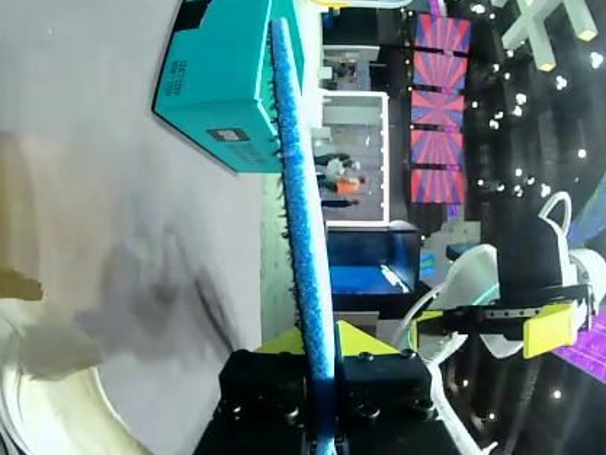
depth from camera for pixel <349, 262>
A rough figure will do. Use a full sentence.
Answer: Pixel <349, 262> is at a depth of 6.62m.
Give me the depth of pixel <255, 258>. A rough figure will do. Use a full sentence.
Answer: The range from the camera to pixel <255, 258> is 0.86m.
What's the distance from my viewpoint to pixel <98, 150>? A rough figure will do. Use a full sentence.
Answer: The estimated depth of pixel <98, 150> from the camera is 0.25m.
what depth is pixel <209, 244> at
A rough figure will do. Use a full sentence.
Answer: The depth of pixel <209, 244> is 0.56m.
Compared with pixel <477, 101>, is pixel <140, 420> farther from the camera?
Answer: Nope
